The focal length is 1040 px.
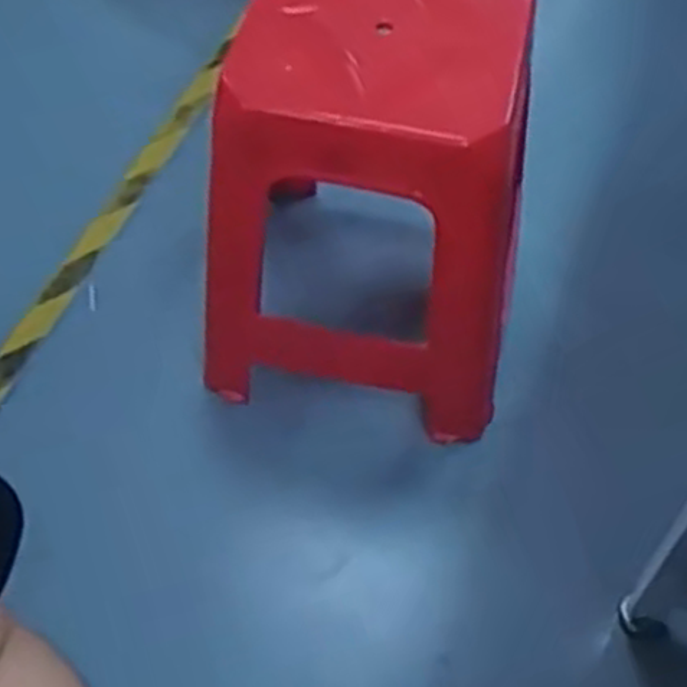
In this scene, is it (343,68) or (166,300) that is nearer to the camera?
(343,68)

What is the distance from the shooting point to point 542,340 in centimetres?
190.6

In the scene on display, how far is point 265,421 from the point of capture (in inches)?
52.29

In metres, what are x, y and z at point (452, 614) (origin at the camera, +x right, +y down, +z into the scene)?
(0.130, 0.322, 1.237)

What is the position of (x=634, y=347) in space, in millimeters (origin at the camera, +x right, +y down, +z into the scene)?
(514, 8, 1833)

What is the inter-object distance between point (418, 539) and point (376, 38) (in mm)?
597

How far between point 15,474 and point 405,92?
0.697 meters

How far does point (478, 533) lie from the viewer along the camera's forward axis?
4.297ft

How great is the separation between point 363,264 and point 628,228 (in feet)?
1.931

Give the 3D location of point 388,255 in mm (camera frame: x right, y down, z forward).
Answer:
(63, -123, 1464)

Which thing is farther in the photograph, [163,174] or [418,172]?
[163,174]

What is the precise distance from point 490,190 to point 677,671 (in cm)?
56.6

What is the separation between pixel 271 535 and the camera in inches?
50.11

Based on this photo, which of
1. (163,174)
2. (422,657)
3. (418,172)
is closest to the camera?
(418,172)

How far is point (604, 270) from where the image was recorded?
72.43 inches

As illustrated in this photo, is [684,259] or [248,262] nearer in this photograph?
[248,262]

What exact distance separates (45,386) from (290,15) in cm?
60.9

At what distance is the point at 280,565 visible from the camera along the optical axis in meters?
1.254

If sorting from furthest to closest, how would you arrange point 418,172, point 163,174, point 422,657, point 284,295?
point 163,174, point 284,295, point 422,657, point 418,172

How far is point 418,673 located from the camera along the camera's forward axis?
118.7cm

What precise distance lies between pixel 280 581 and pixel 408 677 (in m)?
0.188

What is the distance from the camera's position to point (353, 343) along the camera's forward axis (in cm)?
125.7

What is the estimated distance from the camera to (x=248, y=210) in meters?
1.171
